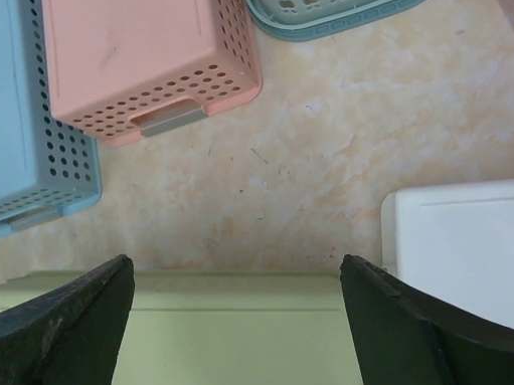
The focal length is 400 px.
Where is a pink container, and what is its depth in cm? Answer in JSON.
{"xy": [152, 45], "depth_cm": 34.7}
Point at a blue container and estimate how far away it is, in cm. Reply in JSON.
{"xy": [11, 170], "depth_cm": 40.7}
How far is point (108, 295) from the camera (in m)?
0.120
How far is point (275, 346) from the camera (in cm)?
24.1
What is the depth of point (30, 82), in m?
0.414
